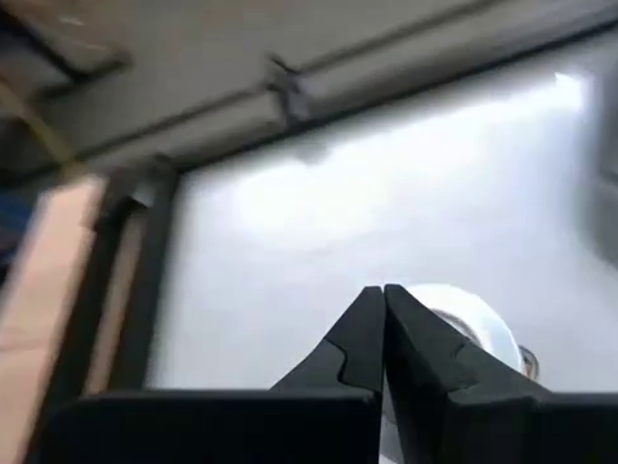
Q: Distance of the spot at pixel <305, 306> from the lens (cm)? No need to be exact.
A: 25 cm.
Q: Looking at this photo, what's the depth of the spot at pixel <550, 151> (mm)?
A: 221 mm.
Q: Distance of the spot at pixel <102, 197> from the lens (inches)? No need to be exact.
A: 14 in.
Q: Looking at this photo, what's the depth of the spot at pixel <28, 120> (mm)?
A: 2759 mm.
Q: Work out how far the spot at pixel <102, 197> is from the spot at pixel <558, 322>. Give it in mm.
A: 343 mm.
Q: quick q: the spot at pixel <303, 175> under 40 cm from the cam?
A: Yes.
